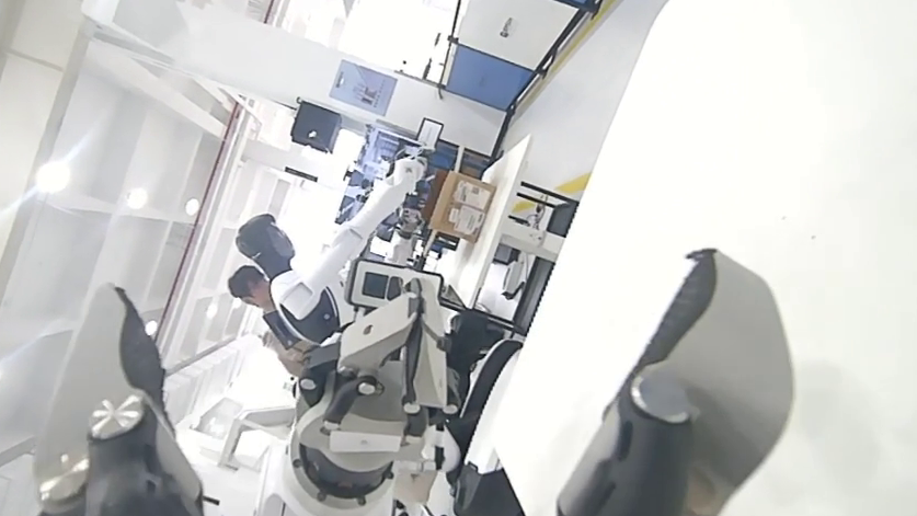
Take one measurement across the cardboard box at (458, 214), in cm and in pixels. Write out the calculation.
True size ≈ 22.8 cm
Endpoints: (451, 235), (471, 178)
Apparent size = √((471 - 451)² + (235 - 178)²) = 60 px
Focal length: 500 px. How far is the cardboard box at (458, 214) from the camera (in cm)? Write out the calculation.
Distance = focal length × true size / apparent size = 500 × 22.8 / 60 = 190.0 cm
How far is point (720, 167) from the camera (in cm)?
36.0
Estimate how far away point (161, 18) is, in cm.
400.0
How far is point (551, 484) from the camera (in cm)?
43.5
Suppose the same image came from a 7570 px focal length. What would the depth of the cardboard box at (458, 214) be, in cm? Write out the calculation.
Distance = focal length × true size / apparent size = 7570 × 22.8 / 60 = 2876.6 cm
